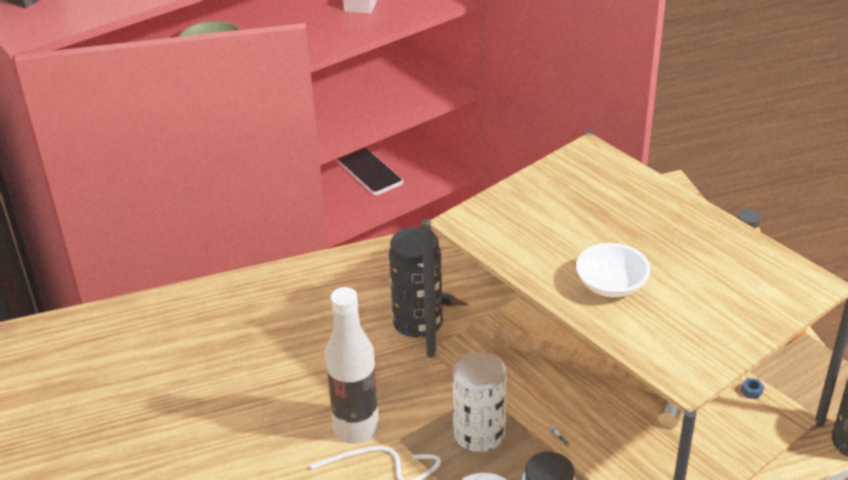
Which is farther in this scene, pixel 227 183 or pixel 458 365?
pixel 227 183

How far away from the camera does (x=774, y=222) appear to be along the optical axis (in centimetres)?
308.7

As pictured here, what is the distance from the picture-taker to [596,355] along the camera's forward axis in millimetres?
1685

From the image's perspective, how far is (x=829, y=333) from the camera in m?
2.778

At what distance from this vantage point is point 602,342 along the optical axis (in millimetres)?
1381

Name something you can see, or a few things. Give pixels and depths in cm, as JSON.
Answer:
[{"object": "nut", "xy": [752, 384], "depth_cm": 162.8}, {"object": "bowl", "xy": [613, 269], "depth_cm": 147.0}]

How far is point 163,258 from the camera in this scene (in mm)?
2089

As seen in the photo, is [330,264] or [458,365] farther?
[330,264]

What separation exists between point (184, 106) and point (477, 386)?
717 mm

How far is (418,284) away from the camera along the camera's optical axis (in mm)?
1661

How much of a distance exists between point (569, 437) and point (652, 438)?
106 millimetres

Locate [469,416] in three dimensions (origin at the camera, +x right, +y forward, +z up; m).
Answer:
(0.057, 1.524, -0.219)

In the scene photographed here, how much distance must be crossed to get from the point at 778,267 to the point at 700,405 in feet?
0.833

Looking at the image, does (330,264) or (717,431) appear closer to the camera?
(717,431)

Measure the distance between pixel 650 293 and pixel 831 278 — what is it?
217 millimetres

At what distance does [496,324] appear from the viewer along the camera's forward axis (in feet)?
5.701

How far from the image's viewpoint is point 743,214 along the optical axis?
1.685m

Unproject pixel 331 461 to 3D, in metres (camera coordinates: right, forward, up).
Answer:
(-0.118, 1.559, -0.281)
